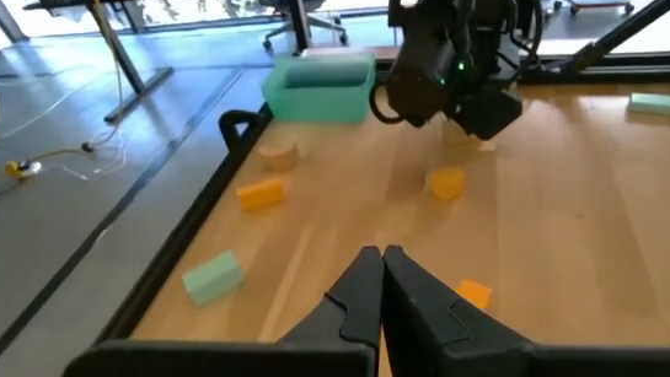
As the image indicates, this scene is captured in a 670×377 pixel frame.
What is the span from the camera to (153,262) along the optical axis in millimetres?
492

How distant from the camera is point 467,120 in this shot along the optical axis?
477 millimetres

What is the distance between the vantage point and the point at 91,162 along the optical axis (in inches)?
107.51

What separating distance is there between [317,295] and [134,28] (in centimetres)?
498.5

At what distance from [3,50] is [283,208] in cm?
614.2

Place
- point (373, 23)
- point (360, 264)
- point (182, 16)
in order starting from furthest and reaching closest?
point (182, 16) → point (373, 23) → point (360, 264)

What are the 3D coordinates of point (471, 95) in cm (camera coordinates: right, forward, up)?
(16.6, 48.2, 11.3)

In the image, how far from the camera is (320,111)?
0.698 m

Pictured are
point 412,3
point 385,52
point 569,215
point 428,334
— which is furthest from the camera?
point 385,52

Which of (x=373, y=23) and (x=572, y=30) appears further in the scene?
(x=373, y=23)

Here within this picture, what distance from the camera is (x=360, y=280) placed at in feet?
0.266

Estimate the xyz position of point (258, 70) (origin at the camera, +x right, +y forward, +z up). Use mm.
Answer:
(-639, 3379, 989)

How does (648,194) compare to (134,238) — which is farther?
(134,238)

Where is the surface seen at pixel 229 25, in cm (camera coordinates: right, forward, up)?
(-108.8, 415.5, 168.3)

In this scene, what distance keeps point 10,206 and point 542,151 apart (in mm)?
3012

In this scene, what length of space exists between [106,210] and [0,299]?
0.628 meters

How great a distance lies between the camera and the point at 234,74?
11.196 feet

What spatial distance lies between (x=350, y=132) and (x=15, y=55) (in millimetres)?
5755

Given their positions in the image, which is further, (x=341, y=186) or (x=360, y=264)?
(x=341, y=186)

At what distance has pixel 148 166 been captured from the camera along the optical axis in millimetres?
2561

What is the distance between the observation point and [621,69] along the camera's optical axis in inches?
24.99

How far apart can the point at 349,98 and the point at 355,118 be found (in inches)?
1.44

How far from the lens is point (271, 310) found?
0.431 meters
